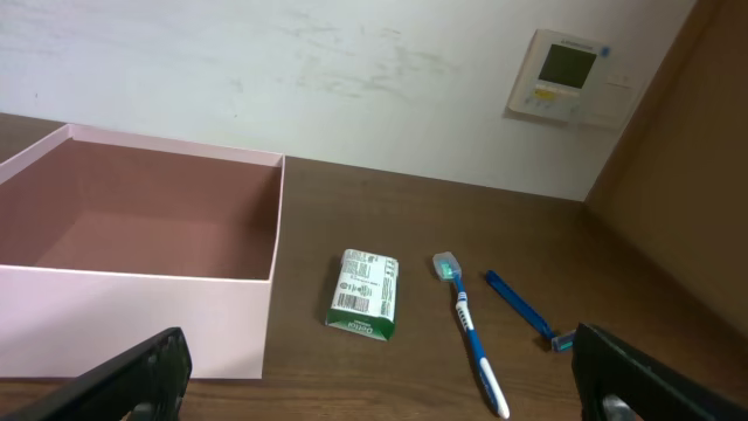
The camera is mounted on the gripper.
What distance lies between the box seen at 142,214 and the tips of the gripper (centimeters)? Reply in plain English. Measured at the fingertips, my distance to the box seen at 142,214 is 38.4 centimeters.
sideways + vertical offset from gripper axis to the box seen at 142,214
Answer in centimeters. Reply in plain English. Aligning the claw with the box seen at 142,214 in the end effector's frame takes 24.1 centimeters left and 9.7 centimeters down.
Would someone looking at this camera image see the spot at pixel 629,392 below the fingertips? Yes.
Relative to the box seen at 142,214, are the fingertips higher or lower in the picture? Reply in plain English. The fingertips are lower in the picture.
